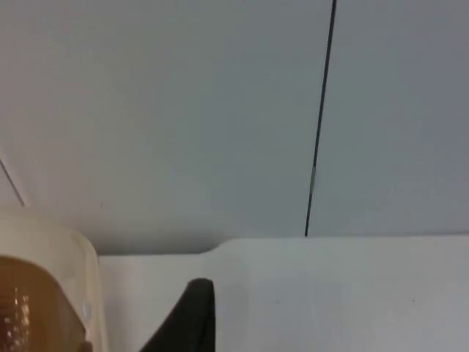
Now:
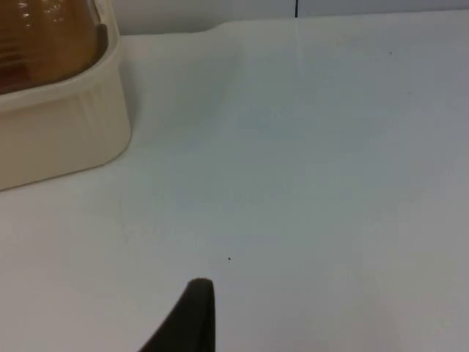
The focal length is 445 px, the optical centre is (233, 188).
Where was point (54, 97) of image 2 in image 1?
out of view
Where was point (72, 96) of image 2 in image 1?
out of view
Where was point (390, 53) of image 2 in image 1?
[413, 299]
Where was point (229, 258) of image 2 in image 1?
out of view
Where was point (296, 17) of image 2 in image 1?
[306, 236]
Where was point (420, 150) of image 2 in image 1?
out of view
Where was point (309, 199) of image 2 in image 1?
out of view
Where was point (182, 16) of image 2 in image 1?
[184, 231]
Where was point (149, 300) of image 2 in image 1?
out of view
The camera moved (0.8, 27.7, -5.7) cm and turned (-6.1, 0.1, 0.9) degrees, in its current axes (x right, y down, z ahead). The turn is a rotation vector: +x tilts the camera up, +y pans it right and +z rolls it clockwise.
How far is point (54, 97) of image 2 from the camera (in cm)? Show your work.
Same point in image 1: out of view, so can't triangulate
Depth by eye ≈ 42.7 cm
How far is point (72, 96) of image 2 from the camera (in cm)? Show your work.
Same point in image 1: out of view, so can't triangulate
Depth by eye ≈ 44.3 cm
